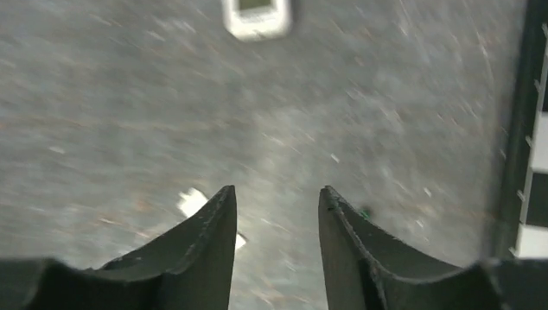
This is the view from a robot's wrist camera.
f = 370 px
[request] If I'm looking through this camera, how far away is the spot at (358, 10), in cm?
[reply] I'd say 29cm.
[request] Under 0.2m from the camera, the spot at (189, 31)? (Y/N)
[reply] N.
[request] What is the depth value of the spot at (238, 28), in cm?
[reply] Depth: 29cm.
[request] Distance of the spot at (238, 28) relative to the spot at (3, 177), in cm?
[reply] I get 30cm.
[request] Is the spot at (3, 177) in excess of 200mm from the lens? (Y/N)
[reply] Y.
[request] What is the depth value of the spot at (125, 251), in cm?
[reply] I'd say 36cm.
